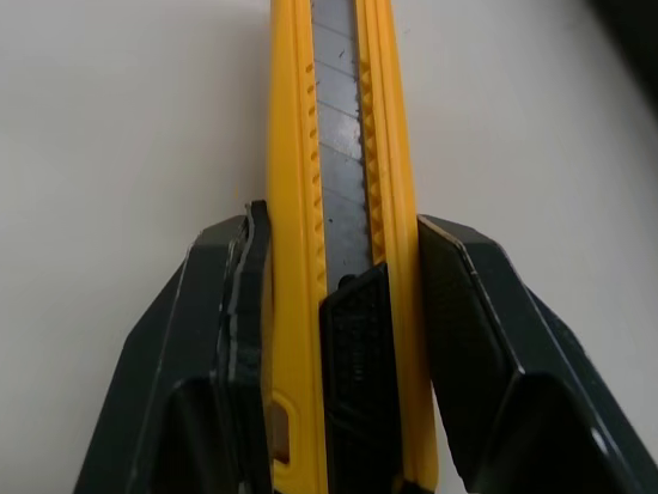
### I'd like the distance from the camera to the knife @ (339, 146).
4 inches.

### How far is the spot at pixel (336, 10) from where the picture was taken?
4 inches.

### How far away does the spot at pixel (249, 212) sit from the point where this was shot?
4 inches.

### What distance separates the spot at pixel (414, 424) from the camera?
3 inches.

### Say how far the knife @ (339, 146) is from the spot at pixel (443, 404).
2 inches.

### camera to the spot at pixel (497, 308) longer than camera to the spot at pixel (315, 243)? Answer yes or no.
No.

